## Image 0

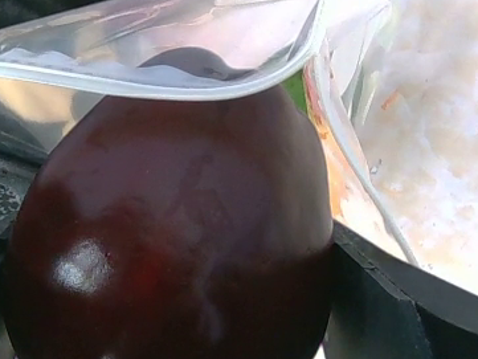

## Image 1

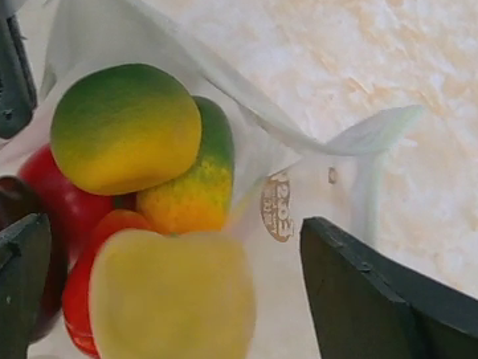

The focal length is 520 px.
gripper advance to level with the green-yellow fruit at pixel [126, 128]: 3 inches
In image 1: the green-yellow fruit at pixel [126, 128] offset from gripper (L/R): Left by 1 inch
